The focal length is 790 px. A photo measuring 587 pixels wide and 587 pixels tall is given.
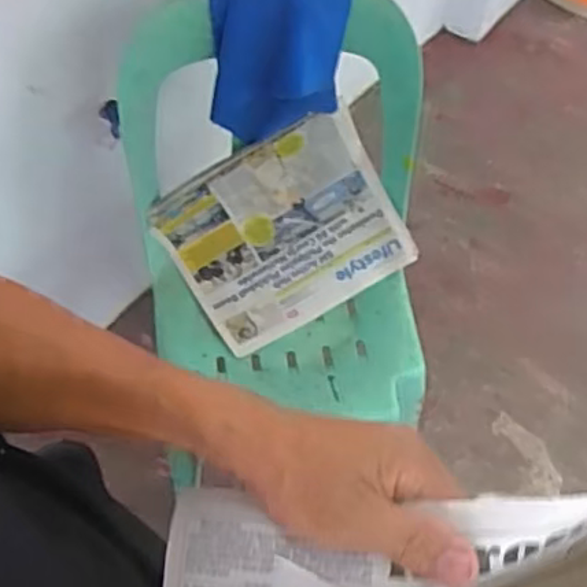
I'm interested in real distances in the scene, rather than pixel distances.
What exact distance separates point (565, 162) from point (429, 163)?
12.66 inches

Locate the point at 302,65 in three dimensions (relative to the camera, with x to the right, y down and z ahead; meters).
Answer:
(0.011, -0.290, 1.007)

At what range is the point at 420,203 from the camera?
5.765 feet

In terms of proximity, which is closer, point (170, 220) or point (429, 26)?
point (170, 220)

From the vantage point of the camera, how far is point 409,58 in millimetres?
1038

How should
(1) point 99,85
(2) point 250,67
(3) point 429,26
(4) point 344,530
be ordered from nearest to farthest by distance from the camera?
(4) point 344,530
(2) point 250,67
(1) point 99,85
(3) point 429,26

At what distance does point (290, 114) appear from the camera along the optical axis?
1.11 meters

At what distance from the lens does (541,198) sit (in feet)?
5.86

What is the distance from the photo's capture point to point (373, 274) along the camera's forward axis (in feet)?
3.96

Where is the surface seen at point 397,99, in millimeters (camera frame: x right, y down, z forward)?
(143, -268, 1094)

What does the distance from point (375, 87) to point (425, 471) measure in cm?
158.8

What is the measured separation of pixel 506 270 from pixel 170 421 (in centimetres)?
138.7

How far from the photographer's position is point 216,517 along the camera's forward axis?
439mm

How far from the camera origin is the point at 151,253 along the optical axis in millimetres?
1195

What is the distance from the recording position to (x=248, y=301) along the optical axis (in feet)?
3.99

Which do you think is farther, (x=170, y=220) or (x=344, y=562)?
(x=170, y=220)

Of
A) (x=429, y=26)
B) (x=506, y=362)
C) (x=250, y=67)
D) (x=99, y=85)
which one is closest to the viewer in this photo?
(x=250, y=67)

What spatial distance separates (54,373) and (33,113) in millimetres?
762

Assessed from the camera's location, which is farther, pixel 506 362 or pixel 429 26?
pixel 429 26

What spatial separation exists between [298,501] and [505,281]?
138.8cm

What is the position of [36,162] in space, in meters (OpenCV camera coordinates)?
(-0.363, -0.185, 1.129)

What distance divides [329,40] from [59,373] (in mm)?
692

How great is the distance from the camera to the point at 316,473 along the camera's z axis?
0.39 meters
